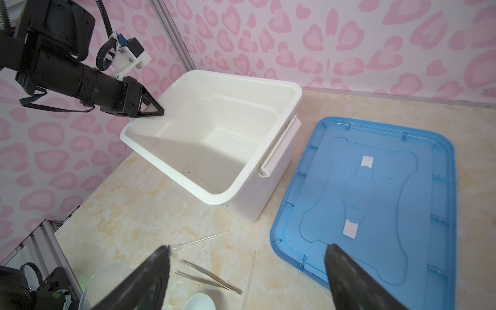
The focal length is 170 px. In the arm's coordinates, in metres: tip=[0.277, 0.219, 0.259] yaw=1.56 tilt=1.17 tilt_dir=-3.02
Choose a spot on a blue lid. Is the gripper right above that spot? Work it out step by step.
Blue lid: at (372, 187)
Spot straight below the gripper: (290, 288)
Error right in the picture ≈ 0.177 m
Error up in the picture ≈ 0.139 m
Picture right, in the arm's axes = (cos(yaw), sin(yaw)) = (cos(1.56), sin(1.56)) = (0.011, 1.000)
Picture up, in the arm's axes = (-sin(yaw), cos(yaw)) = (-1.000, 0.011)
Move = error right × picture right + error up × picture up = 0.177 × (0.011, 1.000) + 0.139 × (-1.000, 0.011) = (-0.137, 0.179) m
New position = tip + move = (0.277, 0.219) + (-0.137, 0.179) = (0.140, 0.398) m
Length of the move = √((-0.137)² + 0.179²) = 0.225 m
Lined up (within 0.02 m)? 0.225 ≥ 0.02, so no
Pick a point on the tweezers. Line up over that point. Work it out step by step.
Tweezers: at (219, 283)
Spot straight below the gripper: (290, 288)
Error right in the picture ≈ -0.125 m
Error up in the picture ≈ 0.010 m
Picture right, in the arm's axes = (cos(yaw), sin(yaw)) = (cos(1.56), sin(1.56)) = (0.011, 1.000)
Picture up, in the arm's axes = (-sin(yaw), cos(yaw)) = (-1.000, 0.011)
Move = error right × picture right + error up × picture up = -0.125 × (0.011, 1.000) + 0.010 × (-1.000, 0.011) = (-0.011, -0.125) m
New position = tip + move = (0.277, 0.219) + (-0.011, -0.125) = (0.266, 0.094) m
Length of the move = √((-0.011)² + (-0.125)²) = 0.125 m
Lined up to begin with (within 0.02 m)? 0.125 ≥ 0.02, so no
